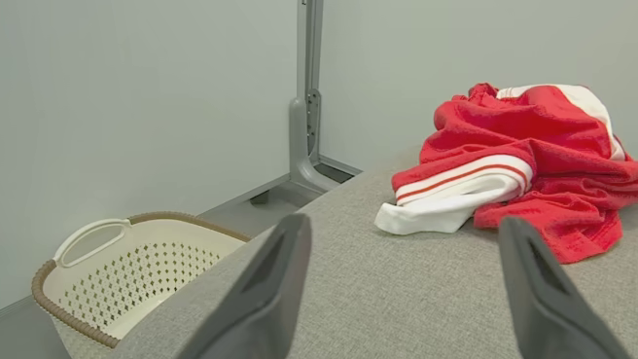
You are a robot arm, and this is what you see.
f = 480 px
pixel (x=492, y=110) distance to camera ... 40.1 cm
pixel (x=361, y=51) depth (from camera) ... 100.5 cm
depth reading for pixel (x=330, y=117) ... 111.4 cm
